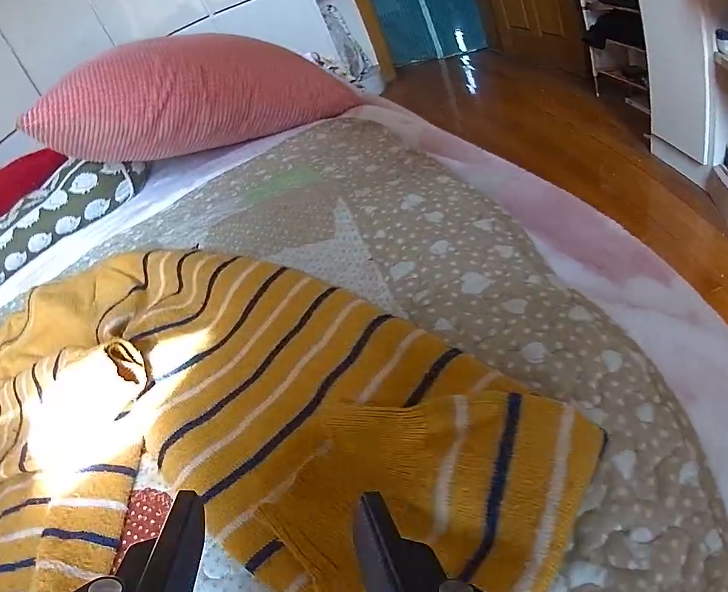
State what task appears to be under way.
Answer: The gripper seems to be handling or folding a striped yellow sweater laid out on a bed.
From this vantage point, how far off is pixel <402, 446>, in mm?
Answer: 162
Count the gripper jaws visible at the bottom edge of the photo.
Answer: Two jaws
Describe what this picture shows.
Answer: A mustard-yellow sweater with navy and pale stripes lies on a patterned bed cover in front of a two-jawed gripper, with a pink pillow, a green patterned cushion and a shiny wooden floor beyond.
